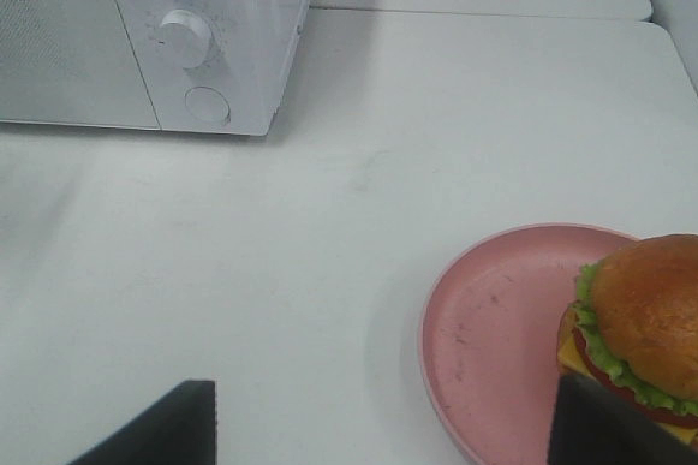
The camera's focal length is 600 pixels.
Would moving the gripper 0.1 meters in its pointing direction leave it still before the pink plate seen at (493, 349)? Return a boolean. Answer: True
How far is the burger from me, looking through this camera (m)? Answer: ~0.304 meters
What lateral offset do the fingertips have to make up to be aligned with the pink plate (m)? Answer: Right by 0.077 meters
